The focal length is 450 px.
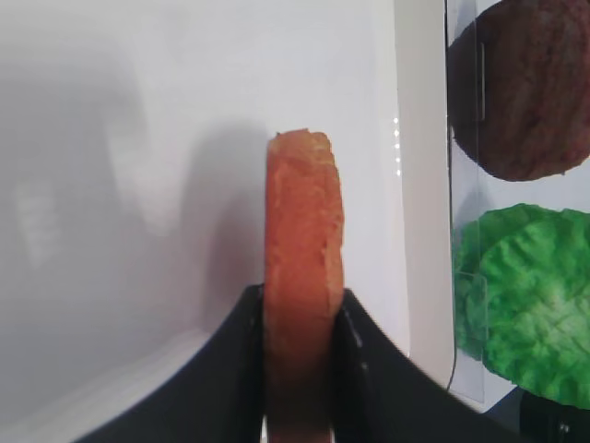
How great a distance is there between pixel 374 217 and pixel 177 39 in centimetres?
13.0

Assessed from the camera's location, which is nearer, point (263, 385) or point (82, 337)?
point (263, 385)

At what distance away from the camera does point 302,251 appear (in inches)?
3.76

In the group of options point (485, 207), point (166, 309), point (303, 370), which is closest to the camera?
point (303, 370)

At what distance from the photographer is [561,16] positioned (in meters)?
0.194

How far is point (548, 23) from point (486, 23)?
0.038 metres

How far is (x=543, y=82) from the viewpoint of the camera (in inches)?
8.04

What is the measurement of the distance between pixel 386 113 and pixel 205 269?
0.123m

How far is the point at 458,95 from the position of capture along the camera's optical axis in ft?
0.799

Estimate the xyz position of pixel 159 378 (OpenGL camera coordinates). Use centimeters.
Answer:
(-5.2, -6.8, -17.3)

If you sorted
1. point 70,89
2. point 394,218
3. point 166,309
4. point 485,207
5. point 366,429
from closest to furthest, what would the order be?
point 366,429 → point 70,89 → point 166,309 → point 394,218 → point 485,207

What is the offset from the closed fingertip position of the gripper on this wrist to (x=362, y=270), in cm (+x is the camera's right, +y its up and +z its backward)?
(3.4, -0.8, -11.5)

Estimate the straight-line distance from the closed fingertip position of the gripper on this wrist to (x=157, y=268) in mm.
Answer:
71

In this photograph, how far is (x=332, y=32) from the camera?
0.679 ft

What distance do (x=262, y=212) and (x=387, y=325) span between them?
0.359 feet

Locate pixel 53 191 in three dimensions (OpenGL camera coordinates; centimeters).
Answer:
(-7.7, 0.3, -14.6)

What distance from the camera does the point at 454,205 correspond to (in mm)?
283

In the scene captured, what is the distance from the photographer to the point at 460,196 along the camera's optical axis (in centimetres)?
28.6

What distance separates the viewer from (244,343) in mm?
87

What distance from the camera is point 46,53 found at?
14.1 centimetres

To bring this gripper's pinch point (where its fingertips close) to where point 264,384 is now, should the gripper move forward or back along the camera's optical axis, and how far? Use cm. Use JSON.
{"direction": "back", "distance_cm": 2.5}

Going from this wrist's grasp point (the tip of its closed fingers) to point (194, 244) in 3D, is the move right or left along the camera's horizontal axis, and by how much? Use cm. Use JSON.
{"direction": "left", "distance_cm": 4.1}

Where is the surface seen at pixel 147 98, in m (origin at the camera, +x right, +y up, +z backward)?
(-0.053, 0.036, -0.161)

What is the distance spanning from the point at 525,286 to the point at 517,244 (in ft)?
0.087

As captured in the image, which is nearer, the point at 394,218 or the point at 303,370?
the point at 303,370

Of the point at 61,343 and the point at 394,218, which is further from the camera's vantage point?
the point at 394,218

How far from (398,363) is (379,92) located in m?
0.171
